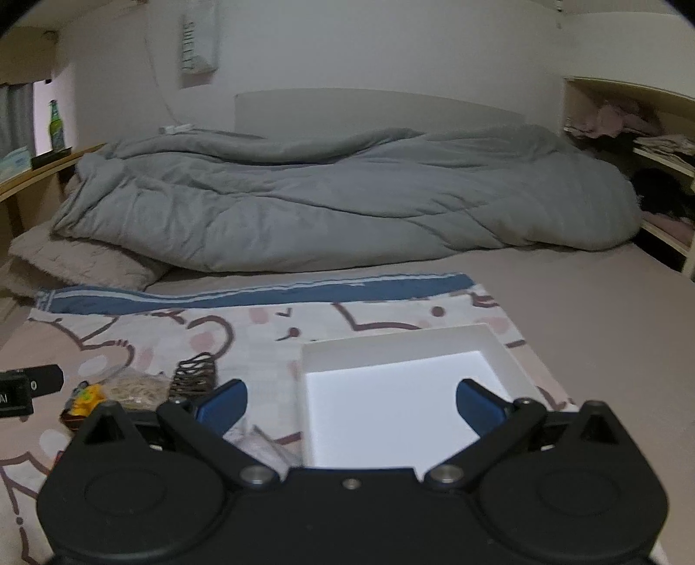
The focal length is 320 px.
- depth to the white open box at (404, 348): 44.0 cm.
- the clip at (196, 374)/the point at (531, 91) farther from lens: The point at (531, 91).
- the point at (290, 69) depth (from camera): 90.4 cm.
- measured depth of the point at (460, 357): 45.4 cm.
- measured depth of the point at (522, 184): 79.7 cm.
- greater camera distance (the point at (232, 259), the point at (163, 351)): The point at (232, 259).
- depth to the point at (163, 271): 67.8 cm.
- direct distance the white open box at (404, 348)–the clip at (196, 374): 28.2 cm.
